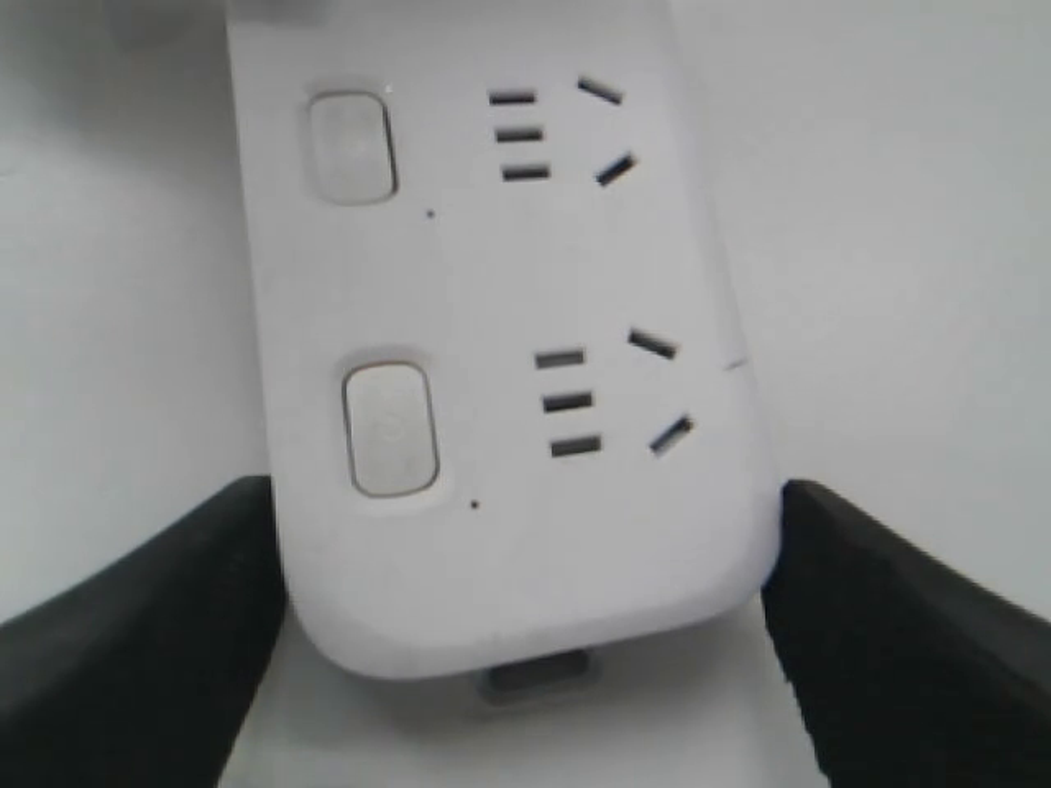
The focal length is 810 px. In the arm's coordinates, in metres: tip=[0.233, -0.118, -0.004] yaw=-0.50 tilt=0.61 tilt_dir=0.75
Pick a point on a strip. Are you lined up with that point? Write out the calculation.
Strip: pixel (508, 542)
Going straight down, the gripper lands at: (533, 573)
Offset right in the picture ~ -0.008 m
Offset up in the picture ~ 0.005 m
Picture right, in the arm's axes = (cos(yaw), sin(yaw)) = (cos(-0.50), sin(-0.50)) = (0.878, -0.479)
Picture up, in the arm's axes = (-sin(yaw), cos(yaw)) = (0.479, 0.878)
Move = offset right * picture right + offset up * picture up = -0.008 * (0.878, -0.479) + 0.005 * (0.479, 0.878) = (-0.005, 0.008) m
Target = tip + move = (0.233, -0.118) + (-0.005, 0.008) = (0.228, -0.110) m
Distance to move = sqrt((-0.005)**2 + 0.008**2) = 0.009 m
Lined up (within 0.02 m)? 0.009 < 0.02, so yes
